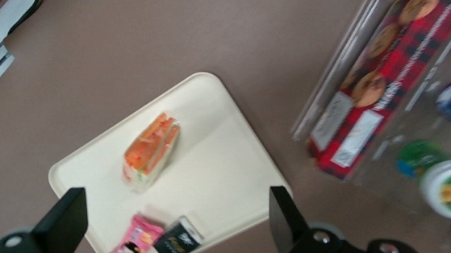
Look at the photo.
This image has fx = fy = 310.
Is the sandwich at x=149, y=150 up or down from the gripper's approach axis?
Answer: Down.
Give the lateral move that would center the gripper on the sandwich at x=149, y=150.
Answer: Left by 66 mm.
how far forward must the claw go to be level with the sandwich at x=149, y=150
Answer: 290 mm.
